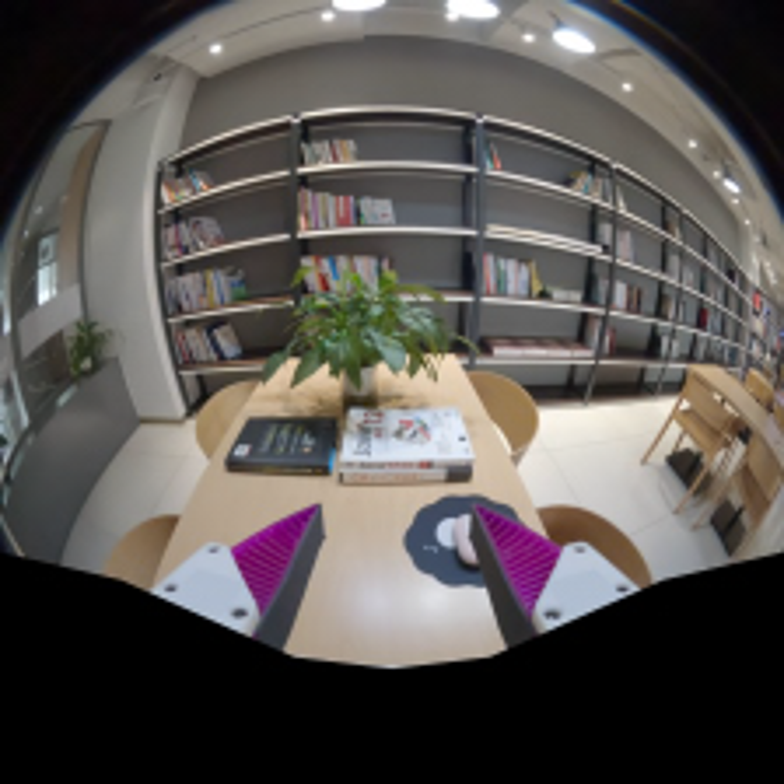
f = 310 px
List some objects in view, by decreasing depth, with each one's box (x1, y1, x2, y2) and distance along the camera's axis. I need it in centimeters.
wooden chair: [466, 371, 539, 466], 100.7 cm
wooden chair: [196, 382, 259, 458], 90.5 cm
black book: [224, 416, 336, 476], 64.9 cm
thick white book: [340, 406, 476, 472], 64.1 cm
wooden chair: [539, 504, 651, 588], 53.5 cm
dark mouse pad: [402, 497, 518, 588], 47.4 cm
white computer mouse: [452, 514, 480, 567], 47.0 cm

